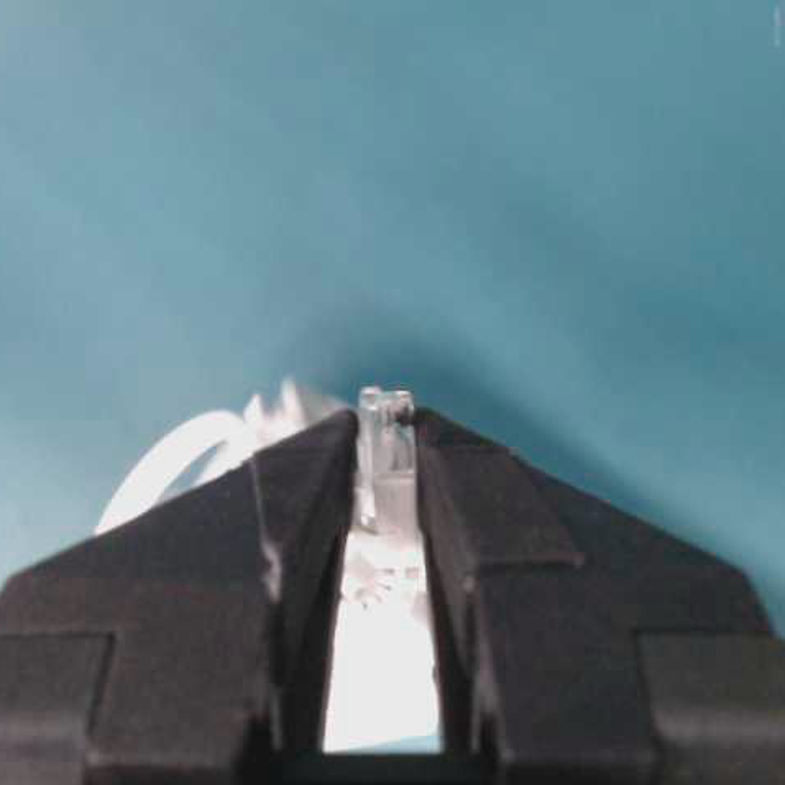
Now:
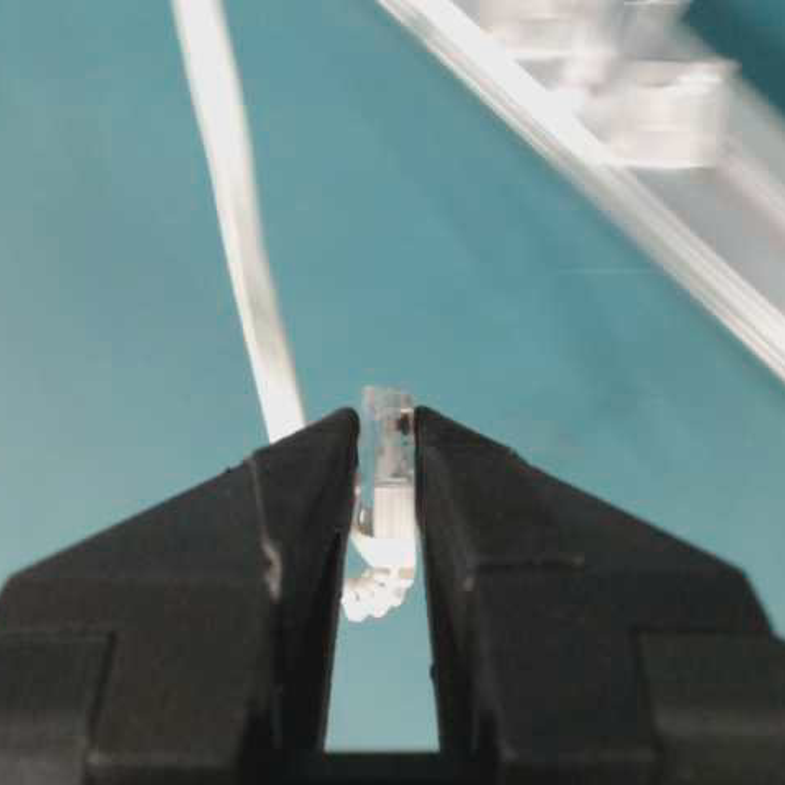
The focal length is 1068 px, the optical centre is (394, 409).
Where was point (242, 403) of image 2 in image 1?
out of view
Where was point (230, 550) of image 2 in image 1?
on the gripper
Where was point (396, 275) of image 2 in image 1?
out of view
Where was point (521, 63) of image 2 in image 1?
out of view
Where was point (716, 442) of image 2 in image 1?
out of view
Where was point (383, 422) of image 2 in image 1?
moved
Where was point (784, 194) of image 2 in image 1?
out of view
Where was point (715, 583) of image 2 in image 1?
on the gripper
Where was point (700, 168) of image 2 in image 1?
out of view
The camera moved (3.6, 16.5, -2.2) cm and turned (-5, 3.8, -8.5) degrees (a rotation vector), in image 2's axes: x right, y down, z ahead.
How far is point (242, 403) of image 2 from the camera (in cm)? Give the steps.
Match in image 1: out of view, so can't triangulate
Estimated depth ≈ 24.7 cm
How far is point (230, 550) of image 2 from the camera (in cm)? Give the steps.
Match in image 1: it moves with the camera, so can't triangulate
Estimated depth ≈ 8.7 cm
